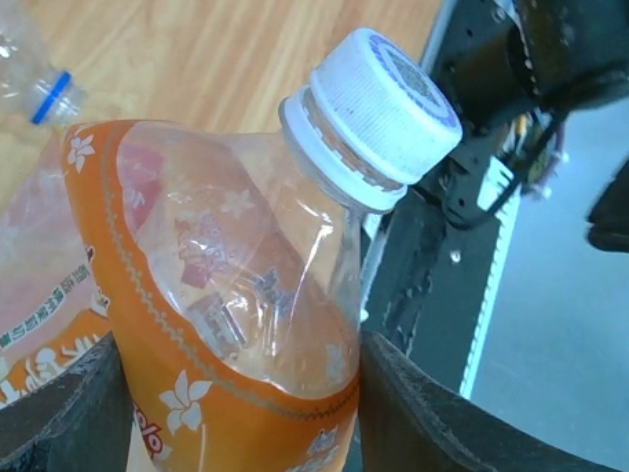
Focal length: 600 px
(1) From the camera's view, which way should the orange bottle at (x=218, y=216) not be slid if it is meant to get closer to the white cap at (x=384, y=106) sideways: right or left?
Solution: Left
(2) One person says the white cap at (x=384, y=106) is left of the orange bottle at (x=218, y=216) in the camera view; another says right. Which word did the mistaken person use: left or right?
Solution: Left
